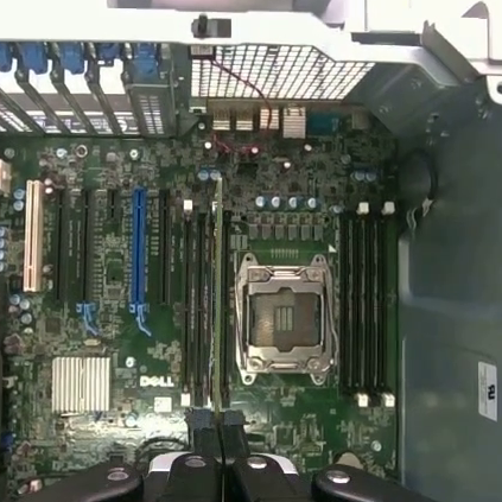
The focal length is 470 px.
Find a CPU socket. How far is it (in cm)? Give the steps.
Location: (284, 302)
Edges: (286, 266), (286, 373)
Span in the image = 373 - 266 = 107 px
True span: about 8.4 cm
Distance from the camera = focal length * true span / span in the image = 470 * 8.4 / 107 = 36.9 cm
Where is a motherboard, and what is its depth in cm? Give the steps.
Location: (210, 268)
Edges: (8, 313), (395, 293)
Span in the image = sqrt((395 - 8)^2 + (313 - 293)^2) = 388 px
True span: about 30.7 cm
Distance from the camera = focal length * true span / span in the image = 470 * 30.7 / 388 = 37.2 cm
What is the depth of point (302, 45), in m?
0.230
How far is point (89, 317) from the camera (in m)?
0.357
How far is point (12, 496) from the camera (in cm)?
36.5
